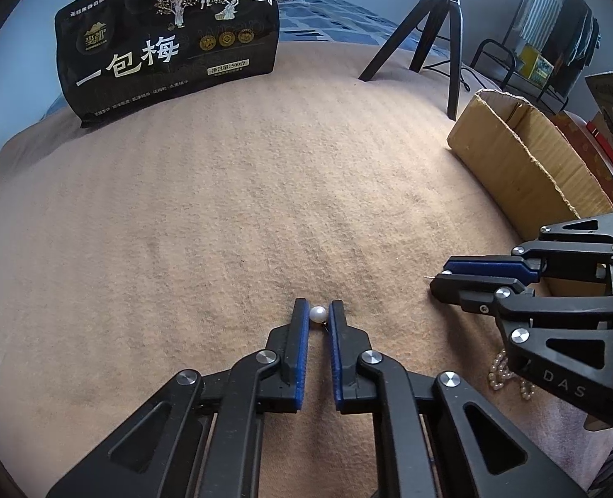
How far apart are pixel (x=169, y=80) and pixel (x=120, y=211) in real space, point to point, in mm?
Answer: 151 mm
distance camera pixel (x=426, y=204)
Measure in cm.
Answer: 16.5 cm
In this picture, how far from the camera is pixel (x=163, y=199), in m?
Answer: 0.148 m
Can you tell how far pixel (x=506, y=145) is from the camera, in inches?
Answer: 5.3 in
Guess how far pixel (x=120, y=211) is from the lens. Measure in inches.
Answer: 5.5 in
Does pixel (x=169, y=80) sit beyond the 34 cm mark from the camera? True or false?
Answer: false
